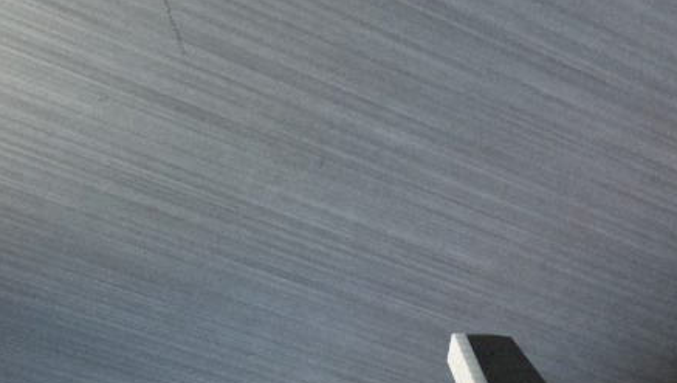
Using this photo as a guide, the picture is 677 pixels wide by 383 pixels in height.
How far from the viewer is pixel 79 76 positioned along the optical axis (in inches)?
4.57

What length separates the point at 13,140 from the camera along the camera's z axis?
0.119 m

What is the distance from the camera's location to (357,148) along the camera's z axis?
129 millimetres

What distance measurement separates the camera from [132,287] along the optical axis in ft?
0.440
